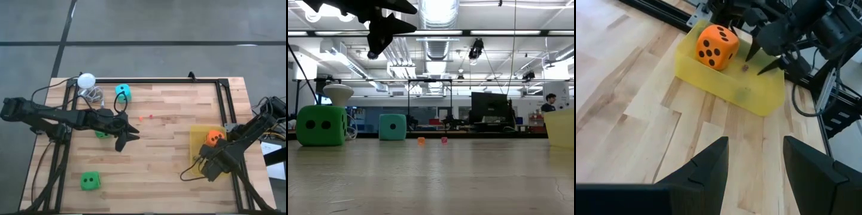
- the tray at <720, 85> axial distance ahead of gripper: 12.1 inches
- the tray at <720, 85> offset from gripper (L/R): left by 2.1 inches
